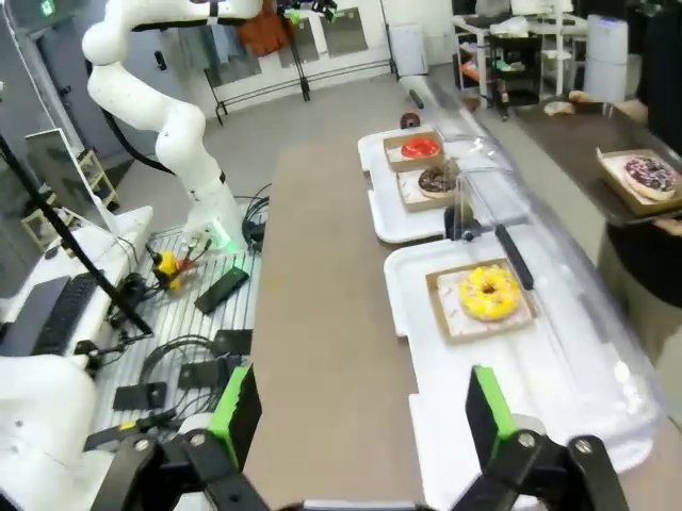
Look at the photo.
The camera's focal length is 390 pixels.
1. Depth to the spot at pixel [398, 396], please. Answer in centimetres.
~51.8 centimetres.
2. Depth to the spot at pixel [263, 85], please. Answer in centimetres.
~398.5 centimetres.
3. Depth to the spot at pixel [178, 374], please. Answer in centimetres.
~80.0 centimetres.
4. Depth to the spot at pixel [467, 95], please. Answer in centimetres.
~328.9 centimetres.
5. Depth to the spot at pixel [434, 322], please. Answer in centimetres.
~58.5 centimetres.
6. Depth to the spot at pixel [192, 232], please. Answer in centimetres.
~106.5 centimetres.
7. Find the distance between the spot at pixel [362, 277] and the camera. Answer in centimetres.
~69.3 centimetres.
